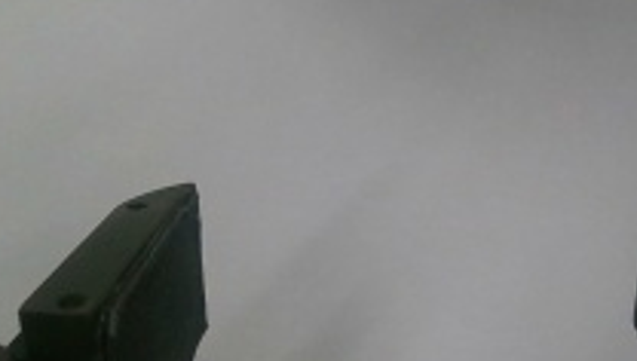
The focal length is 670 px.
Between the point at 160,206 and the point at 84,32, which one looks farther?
the point at 84,32

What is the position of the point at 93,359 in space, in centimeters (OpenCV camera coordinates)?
(-2.3, 1.9, 7.0)

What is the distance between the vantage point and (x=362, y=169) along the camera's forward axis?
19.5 cm

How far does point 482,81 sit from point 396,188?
0.055m

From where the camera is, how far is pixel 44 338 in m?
0.070

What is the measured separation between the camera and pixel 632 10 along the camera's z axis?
0.828ft

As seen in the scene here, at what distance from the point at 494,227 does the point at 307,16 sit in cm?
9.3

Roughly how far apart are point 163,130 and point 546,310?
0.388ft

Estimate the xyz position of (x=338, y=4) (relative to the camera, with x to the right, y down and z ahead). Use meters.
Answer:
(0.007, -0.059, 0.230)

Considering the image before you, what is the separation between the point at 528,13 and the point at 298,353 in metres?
0.154

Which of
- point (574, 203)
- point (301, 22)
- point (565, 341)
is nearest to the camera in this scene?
point (565, 341)

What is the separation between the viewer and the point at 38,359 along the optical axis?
0.233 feet

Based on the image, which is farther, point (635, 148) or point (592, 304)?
point (635, 148)

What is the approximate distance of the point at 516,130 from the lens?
0.212 meters

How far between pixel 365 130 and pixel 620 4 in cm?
12.5

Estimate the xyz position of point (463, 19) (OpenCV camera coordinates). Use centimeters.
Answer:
(5.1, -5.6, 23.5)

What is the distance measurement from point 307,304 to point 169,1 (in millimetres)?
110

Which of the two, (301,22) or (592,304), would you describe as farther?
(301,22)

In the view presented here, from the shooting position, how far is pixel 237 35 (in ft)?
0.707

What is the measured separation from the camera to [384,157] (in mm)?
198

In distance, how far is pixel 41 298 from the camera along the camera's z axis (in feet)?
0.239

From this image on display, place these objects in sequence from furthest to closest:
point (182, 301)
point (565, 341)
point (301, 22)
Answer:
1. point (301, 22)
2. point (565, 341)
3. point (182, 301)

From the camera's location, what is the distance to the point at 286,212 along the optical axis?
183 millimetres
